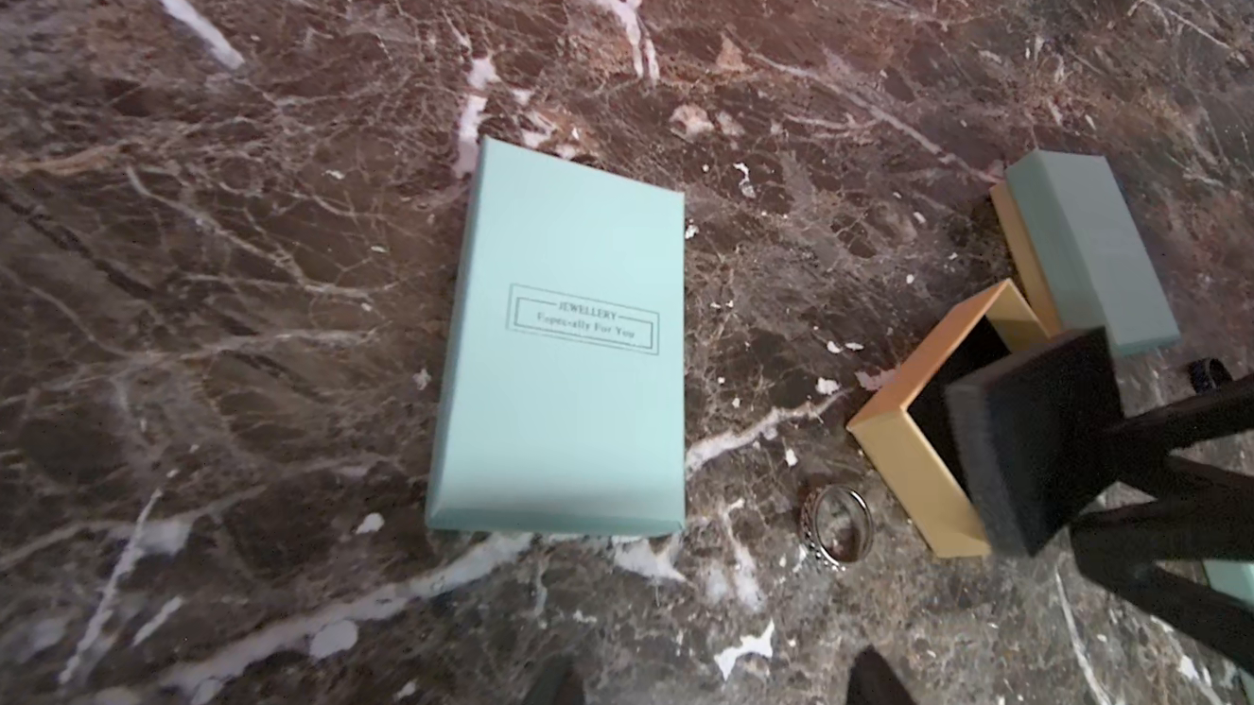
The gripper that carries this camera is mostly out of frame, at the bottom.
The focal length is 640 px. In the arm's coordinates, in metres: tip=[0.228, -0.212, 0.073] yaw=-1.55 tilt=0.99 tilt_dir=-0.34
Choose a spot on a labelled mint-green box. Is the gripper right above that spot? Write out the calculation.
Labelled mint-green box: at (554, 346)
Spot straight below the gripper: (580, 671)
Offset right in the picture: about -0.021 m
Offset up in the picture: about 0.059 m
Picture right, in the arm's axes = (cos(yaw), sin(yaw)) = (cos(-1.55), sin(-1.55)) = (0.021, -1.000)
Picture up, in the arm's axes = (-sin(yaw), cos(yaw)) = (1.000, 0.021)
Move = offset right * picture right + offset up * picture up = -0.021 * (0.021, -1.000) + 0.059 * (1.000, 0.021) = (0.059, 0.022) m
Target = tip + move = (0.228, -0.212) + (0.059, 0.022) = (0.287, -0.190) m
Length of the move = sqrt(0.059^2 + 0.022^2) = 0.063 m
Lined up (within 0.02 m)? 0.063 >= 0.02, so no
